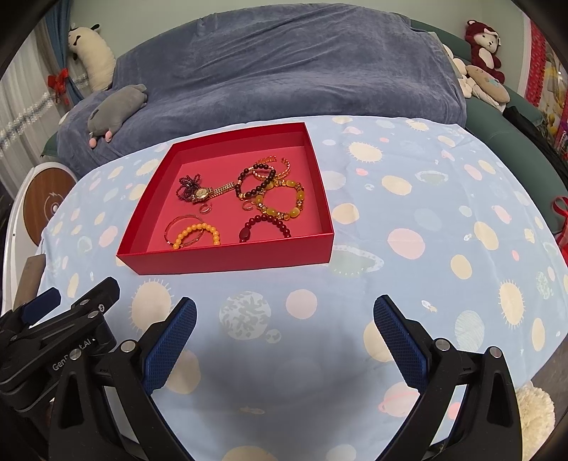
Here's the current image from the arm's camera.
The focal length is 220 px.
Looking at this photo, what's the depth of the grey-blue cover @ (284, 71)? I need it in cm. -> Roughly 89.3 cm from the viewpoint.
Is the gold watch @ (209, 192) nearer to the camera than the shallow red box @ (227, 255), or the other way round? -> It's the shallow red box.
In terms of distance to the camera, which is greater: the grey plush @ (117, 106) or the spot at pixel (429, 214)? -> The grey plush @ (117, 106) is more distant.
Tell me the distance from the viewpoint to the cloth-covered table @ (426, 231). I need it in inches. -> It's roughly 9.4 in from the lens.
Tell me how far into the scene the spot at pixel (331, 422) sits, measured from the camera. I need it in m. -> Somewhere near 0.134 m.
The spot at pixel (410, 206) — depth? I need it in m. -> Around 0.265 m.
